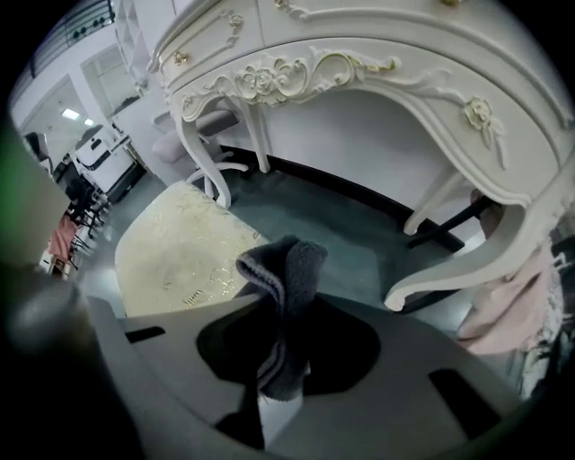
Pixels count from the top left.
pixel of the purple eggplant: Not in this picture
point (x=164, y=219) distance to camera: 7.2 in
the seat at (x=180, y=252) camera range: 5.8 in
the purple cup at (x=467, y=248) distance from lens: No purple cup visible
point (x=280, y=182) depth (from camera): 33.1 in
